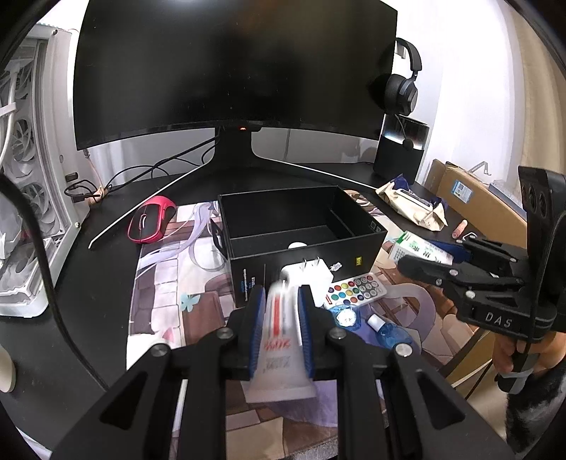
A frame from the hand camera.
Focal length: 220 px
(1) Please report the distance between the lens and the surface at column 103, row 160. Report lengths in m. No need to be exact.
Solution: It's about 0.42 m away.
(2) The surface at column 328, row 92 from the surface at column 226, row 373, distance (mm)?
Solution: About 422 mm.
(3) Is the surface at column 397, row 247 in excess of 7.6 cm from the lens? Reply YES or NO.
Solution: YES
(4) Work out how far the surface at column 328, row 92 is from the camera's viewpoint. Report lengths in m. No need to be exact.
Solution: It's 0.33 m away.
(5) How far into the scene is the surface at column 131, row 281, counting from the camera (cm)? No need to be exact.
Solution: The camera is 23 cm from the surface at column 131, row 281.
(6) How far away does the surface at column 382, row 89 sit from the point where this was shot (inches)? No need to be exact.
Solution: About 14 in.
